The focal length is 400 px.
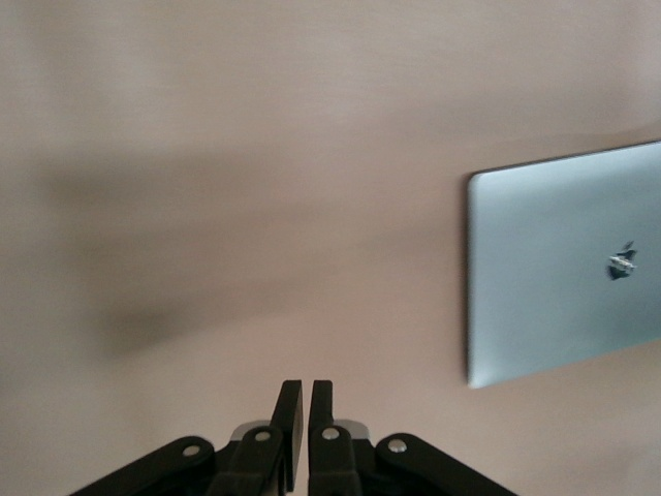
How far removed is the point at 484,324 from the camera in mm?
372

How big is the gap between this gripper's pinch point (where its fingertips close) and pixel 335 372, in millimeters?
198

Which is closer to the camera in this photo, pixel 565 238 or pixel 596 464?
pixel 565 238

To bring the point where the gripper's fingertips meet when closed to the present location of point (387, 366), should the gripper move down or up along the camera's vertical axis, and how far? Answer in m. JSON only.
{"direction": "down", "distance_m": 0.042}

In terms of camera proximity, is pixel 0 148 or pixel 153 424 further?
pixel 153 424

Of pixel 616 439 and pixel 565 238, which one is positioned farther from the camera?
pixel 616 439

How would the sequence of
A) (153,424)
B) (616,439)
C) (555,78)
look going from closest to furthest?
(555,78) < (153,424) < (616,439)

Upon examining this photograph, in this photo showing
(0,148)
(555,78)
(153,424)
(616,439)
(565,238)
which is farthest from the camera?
(616,439)

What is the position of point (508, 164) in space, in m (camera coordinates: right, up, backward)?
(0.143, 0.072, -0.325)

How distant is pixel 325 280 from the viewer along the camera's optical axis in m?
0.324

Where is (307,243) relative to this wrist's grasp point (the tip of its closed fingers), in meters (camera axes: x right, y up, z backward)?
(-0.010, 0.069, -0.145)

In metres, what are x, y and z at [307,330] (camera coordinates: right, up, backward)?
(-0.022, -0.065, -0.335)

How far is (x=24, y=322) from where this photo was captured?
0.924ft

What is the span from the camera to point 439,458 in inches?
4.10

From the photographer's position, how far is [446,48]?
282 millimetres

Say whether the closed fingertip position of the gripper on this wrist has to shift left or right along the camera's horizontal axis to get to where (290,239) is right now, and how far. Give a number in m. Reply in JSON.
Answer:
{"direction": "left", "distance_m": 0.022}

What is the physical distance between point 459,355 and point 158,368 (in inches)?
10.55

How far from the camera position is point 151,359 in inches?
12.33

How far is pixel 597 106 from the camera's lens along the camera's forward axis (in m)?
0.325

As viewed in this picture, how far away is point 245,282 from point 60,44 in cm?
18.8

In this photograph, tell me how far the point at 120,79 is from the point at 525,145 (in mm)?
298

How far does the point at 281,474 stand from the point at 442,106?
26.7cm

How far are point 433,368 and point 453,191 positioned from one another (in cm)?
17.0

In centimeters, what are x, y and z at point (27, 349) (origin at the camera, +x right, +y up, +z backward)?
(-22.3, -7.1, -28.9)

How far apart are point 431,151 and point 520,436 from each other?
1.122 ft

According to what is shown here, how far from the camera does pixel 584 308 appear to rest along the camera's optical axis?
39.0 centimetres

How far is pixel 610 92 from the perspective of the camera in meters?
0.323
